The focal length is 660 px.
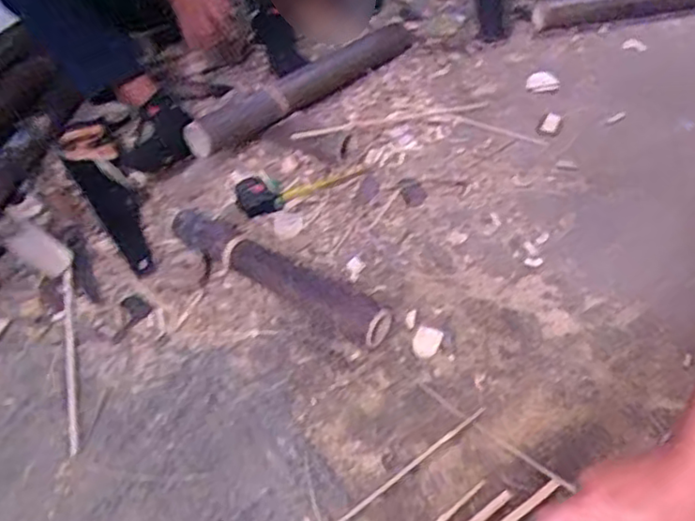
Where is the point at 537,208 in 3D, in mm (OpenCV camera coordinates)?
(338, -92, 1176)

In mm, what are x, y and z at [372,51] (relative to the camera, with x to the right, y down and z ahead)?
(60, -497, 1569)

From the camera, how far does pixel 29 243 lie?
115.0cm

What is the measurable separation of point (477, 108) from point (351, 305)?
0.585 meters

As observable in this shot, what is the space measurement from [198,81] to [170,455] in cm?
87.6

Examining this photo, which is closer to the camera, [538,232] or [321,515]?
[321,515]

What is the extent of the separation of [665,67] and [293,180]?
0.887 metres

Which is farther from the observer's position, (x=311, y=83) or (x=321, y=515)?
(x=311, y=83)

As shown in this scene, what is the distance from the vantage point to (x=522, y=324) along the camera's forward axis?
101.1 centimetres

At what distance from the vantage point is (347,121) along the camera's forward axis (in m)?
1.388

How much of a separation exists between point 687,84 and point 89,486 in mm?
1378

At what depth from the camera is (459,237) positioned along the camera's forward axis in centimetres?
113.9

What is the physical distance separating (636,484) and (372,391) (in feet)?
1.584

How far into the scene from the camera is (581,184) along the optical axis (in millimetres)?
1216

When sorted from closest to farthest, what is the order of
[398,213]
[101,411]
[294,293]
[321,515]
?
[321,515]
[101,411]
[294,293]
[398,213]

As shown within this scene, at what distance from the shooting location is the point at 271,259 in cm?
113.0

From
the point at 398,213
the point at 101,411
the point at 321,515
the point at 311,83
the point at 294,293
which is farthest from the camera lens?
the point at 311,83

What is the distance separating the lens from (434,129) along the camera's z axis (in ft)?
4.437

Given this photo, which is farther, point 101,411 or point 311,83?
point 311,83

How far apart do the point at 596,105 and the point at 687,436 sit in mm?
1014

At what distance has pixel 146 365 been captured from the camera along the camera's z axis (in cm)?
98.8

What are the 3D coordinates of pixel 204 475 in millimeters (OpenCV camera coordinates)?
(-187, 282, 868)

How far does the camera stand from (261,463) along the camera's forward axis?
34.66 inches
